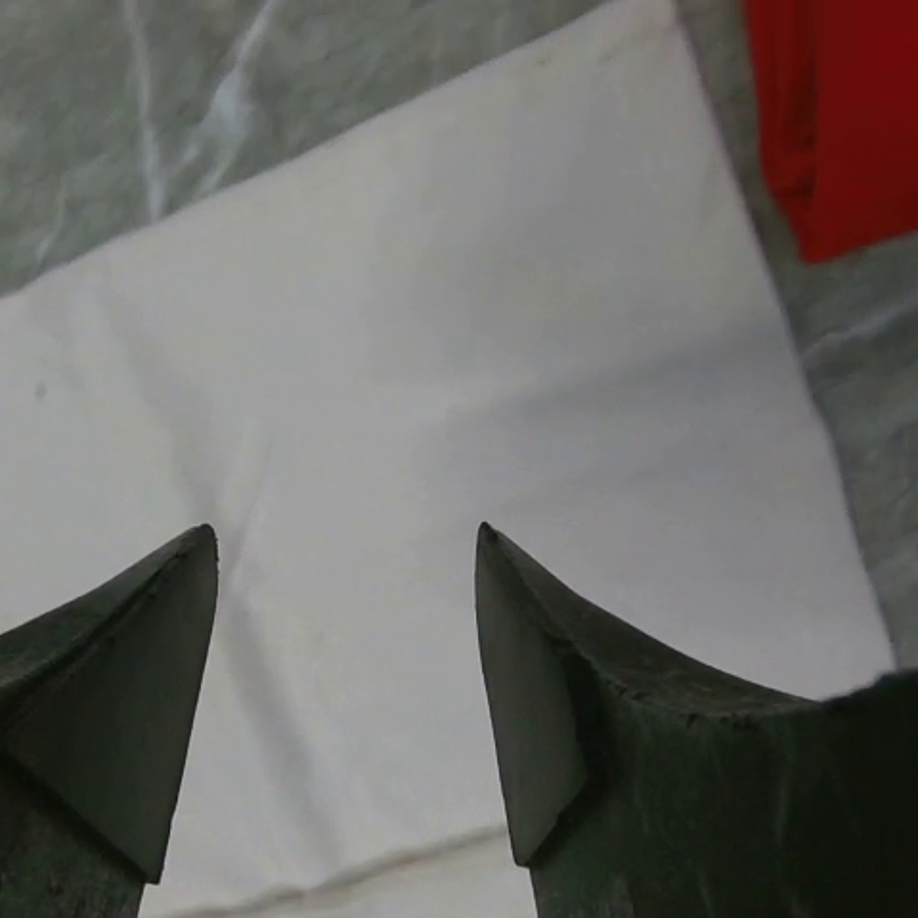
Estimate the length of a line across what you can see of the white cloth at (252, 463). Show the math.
True size ≈ 23.4 cm
Edge pixels: (159, 227), (405, 853)
Size in the image = √((405 − 159)² + (853 − 227)²) = 673 px
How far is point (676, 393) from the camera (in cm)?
21.8
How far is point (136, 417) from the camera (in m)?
0.251
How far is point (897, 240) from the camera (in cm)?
19.8
